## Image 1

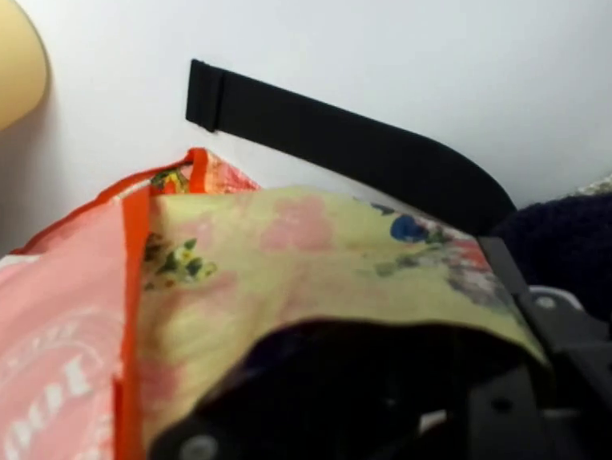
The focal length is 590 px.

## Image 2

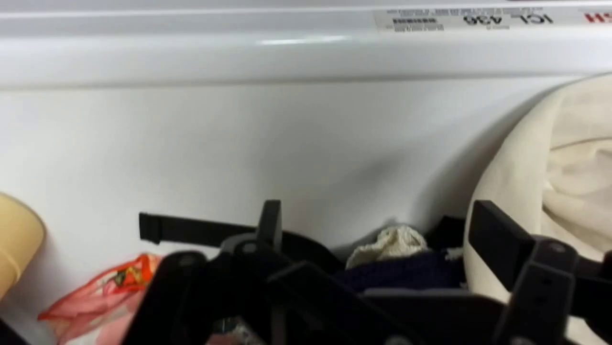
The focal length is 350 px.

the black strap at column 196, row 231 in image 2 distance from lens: 36.1 cm
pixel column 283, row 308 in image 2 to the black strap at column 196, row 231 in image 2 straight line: 28.8 cm
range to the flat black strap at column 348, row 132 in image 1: 33.0 cm
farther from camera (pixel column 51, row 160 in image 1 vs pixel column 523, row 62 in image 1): pixel column 51, row 160 in image 1
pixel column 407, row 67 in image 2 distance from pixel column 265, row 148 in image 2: 13.1 cm
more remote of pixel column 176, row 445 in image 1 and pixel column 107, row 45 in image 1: pixel column 107, row 45 in image 1
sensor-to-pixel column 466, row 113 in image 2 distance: 28.9 cm
